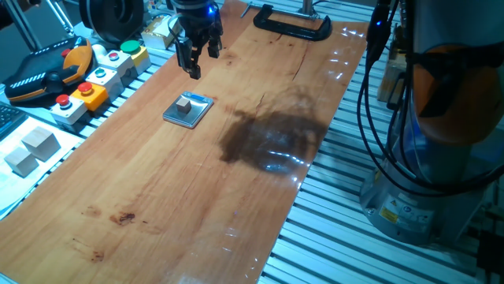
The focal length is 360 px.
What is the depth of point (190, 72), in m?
0.80
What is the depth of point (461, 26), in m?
0.45
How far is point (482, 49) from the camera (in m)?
0.45
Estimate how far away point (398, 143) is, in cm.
69.8
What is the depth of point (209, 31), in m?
0.77
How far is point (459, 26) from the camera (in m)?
0.45
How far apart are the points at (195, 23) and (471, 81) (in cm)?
49.5
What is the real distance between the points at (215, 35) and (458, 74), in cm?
50.8
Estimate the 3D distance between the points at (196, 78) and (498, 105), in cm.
56.8
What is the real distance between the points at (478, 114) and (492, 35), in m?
0.10
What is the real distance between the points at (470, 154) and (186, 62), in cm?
54.8
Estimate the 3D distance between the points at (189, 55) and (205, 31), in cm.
7.0
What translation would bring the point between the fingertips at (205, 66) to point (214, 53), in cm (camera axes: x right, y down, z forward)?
2.0, -3.5, 1.6
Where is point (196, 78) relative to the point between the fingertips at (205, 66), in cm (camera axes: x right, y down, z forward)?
-1.5, 3.3, -3.1
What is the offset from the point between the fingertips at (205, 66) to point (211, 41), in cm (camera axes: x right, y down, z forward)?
1.5, -5.8, -0.4
